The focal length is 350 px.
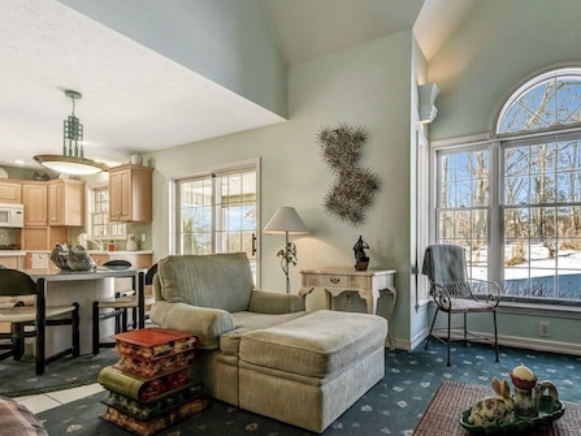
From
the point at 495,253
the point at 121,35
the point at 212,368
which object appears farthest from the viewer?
the point at 495,253

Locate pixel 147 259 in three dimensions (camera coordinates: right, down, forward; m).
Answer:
(-2.20, 0.68, 5.89)

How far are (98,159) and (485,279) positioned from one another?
6481mm

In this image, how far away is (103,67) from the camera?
325cm

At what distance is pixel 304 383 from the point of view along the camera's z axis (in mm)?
1889

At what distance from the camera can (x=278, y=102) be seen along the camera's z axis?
415 cm

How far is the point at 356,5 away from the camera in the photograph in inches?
134

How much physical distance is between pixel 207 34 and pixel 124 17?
80cm

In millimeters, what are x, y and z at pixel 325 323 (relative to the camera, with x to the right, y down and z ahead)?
(247, 704, 2268)

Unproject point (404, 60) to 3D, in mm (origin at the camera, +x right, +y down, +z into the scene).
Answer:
(1137, -1530, 3338)

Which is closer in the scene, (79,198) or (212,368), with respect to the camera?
(212,368)

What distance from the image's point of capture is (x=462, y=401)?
1.21 m

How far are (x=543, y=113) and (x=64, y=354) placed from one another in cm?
503

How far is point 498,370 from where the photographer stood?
2551 millimetres

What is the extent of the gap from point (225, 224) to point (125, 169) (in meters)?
1.99

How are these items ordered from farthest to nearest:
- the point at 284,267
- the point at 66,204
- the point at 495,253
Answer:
the point at 66,204
the point at 284,267
the point at 495,253

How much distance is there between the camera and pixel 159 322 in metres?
2.56

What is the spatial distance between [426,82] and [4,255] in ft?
19.0

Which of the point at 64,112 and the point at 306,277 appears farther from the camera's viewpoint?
the point at 64,112

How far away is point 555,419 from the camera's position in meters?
1.01

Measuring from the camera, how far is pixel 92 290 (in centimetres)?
364

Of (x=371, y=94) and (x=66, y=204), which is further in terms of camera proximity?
(x=66, y=204)

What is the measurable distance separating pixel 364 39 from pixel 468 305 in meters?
2.84
